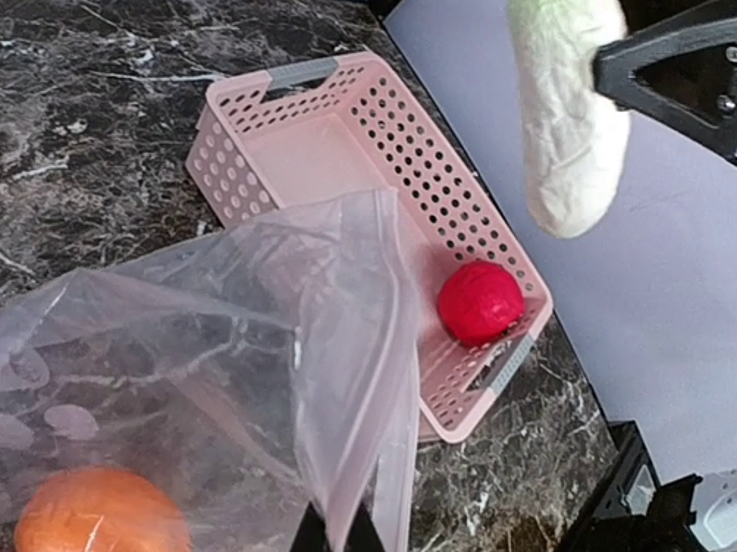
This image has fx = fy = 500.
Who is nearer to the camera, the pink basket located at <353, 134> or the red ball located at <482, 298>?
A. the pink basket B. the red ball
B.
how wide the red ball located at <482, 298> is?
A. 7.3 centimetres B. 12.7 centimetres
A.
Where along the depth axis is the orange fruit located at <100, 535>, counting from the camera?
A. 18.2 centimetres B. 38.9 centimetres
A.
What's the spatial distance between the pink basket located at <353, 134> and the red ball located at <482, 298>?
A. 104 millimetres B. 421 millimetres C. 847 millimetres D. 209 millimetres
D.
